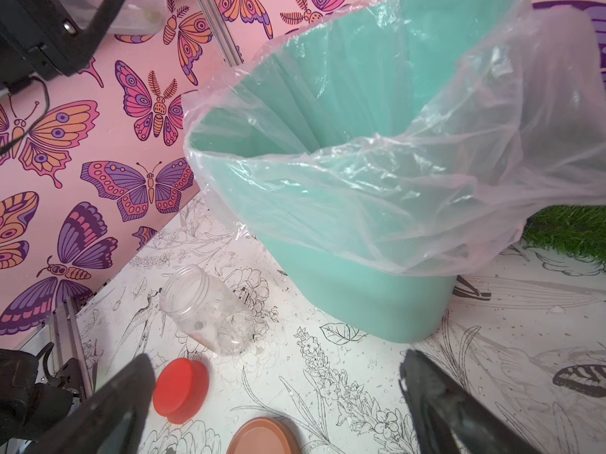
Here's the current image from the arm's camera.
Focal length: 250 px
Camera-wise, the spot at pixel (x=258, y=381) or the spot at pixel (x=83, y=395), which is closer? Return JSON. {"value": "spot at pixel (x=258, y=381)"}
Which is further off, the spot at pixel (x=411, y=180) or the spot at pixel (x=428, y=301)? Return JSON. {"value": "spot at pixel (x=428, y=301)"}
Depth to the spot at pixel (x=455, y=134), please. Report lengths in metres. Roughly is fine. Return JSON. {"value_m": 0.11}
Which has the larger depth value, the spot at pixel (x=255, y=109) or the spot at pixel (x=62, y=392)? Return JSON. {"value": "spot at pixel (x=62, y=392)"}
Distance between the spot at pixel (x=62, y=392) and the spot at pixel (x=455, y=134) please
Report lengths in metres. Roughly is fine. Return JSON. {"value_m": 0.58}
